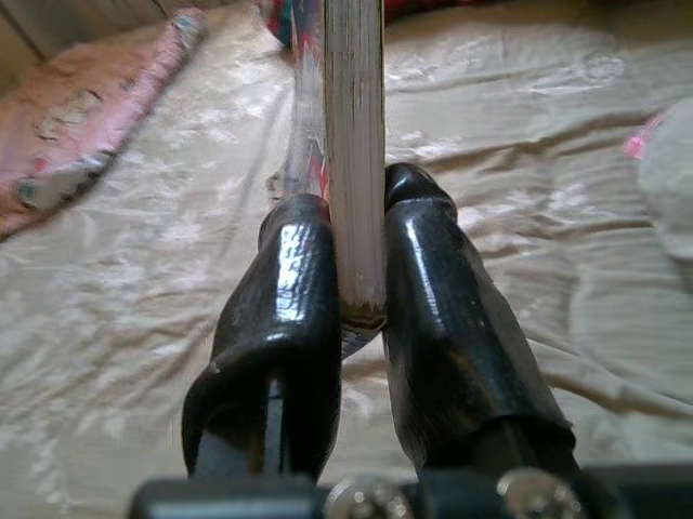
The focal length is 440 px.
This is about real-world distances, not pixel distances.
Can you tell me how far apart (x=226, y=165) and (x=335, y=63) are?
747 mm

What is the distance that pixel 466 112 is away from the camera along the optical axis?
672mm

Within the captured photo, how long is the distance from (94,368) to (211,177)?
14.42 inches

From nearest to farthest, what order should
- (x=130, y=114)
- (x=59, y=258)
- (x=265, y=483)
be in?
(x=265, y=483) → (x=59, y=258) → (x=130, y=114)

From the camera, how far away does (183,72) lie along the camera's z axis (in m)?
1.092

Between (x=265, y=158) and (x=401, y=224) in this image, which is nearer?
(x=401, y=224)

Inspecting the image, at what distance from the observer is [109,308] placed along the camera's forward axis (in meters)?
0.621

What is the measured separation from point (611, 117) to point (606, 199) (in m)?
0.149

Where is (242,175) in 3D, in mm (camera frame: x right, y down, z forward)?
(-174, -141, 744)

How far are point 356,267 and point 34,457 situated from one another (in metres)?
0.596

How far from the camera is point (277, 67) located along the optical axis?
0.963m

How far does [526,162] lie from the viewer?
0.574m

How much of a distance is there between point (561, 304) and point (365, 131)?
429mm

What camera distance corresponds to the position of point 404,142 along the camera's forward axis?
0.671 m

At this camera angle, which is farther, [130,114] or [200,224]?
[130,114]

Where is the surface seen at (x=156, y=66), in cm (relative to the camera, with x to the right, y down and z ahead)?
(-45.4, -46.6, 104.4)

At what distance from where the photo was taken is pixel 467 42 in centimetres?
79.5

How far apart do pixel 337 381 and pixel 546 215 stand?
1.679 feet

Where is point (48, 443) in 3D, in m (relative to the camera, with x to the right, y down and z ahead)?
(-0.343, 0.218, 0.502)

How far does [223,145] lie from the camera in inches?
32.41

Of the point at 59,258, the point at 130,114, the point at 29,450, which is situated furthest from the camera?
the point at 130,114

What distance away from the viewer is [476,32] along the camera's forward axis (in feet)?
2.641
